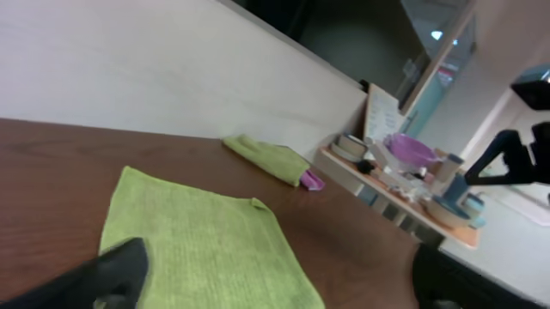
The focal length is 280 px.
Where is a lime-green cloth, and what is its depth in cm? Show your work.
Location: (224, 265)
Edges: (104, 230), (308, 281)
Apparent size = sqrt((308 - 104)^2 + (281 - 230)^2) = 210 px
True size: about 31.7 cm
Depth = focal length * true size / apparent size = 280 * 31.7 / 210 = 42.3 cm
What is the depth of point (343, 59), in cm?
130.4
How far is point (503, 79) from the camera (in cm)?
232.4
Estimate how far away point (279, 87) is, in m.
1.022
